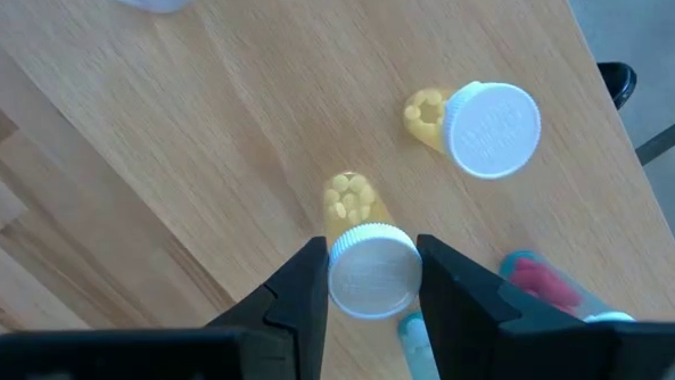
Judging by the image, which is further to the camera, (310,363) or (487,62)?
(487,62)

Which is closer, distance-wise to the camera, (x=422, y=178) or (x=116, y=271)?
(x=422, y=178)

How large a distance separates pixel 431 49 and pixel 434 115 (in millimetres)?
29

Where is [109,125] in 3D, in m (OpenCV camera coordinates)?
(-0.094, -0.027, 0.152)

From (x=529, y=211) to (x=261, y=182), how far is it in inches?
5.03

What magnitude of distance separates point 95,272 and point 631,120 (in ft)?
4.892

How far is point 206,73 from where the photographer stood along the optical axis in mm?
150

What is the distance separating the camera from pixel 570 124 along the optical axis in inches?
6.56

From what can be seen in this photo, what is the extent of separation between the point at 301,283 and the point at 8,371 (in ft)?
0.151

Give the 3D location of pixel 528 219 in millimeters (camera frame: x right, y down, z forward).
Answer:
(93, 14, 178)

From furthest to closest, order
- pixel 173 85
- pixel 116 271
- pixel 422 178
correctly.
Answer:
pixel 116 271 → pixel 422 178 → pixel 173 85

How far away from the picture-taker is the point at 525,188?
0.173 m

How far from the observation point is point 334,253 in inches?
3.78

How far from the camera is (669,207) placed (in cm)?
127.9

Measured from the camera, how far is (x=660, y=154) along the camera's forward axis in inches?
48.39

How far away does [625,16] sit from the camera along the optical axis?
1.101m

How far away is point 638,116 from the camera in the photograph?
3.899ft

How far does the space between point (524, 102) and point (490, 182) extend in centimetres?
7.8

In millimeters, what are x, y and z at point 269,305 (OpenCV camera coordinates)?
(-12, 21, 66)

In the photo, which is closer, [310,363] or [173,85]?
[310,363]

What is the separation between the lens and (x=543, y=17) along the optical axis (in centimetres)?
15.5

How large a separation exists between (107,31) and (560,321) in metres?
0.172

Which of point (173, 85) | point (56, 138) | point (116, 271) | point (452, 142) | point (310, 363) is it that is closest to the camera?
point (310, 363)
